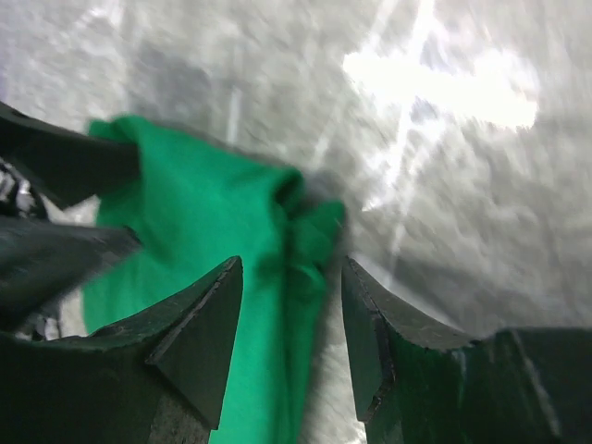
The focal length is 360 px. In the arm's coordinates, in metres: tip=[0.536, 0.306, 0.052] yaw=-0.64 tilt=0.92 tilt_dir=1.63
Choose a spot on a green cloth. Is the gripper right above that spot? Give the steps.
Green cloth: pixel (204, 205)
Spot straight below the gripper: (308, 258)
Gap right in the picture: about -0.061 m
Gap up in the picture: about 0.017 m
Picture right, in the arm's axes = (cos(yaw), sin(yaw)) = (cos(-0.64), sin(-0.64)) = (0.802, -0.597)
Picture up, in the arm's axes = (-sin(yaw), cos(yaw)) = (0.597, 0.802)
Move = gap right * picture right + gap up * picture up = -0.061 * (0.802, -0.597) + 0.017 * (0.597, 0.802) = (-0.039, 0.050) m
Goal = tip + move = (0.536, 0.306) + (-0.039, 0.050) = (0.497, 0.356) m
Distance to move = sqrt((-0.039)^2 + 0.050^2) = 0.063 m
Lined up (within 0.02 m)? 0.063 >= 0.02, so no
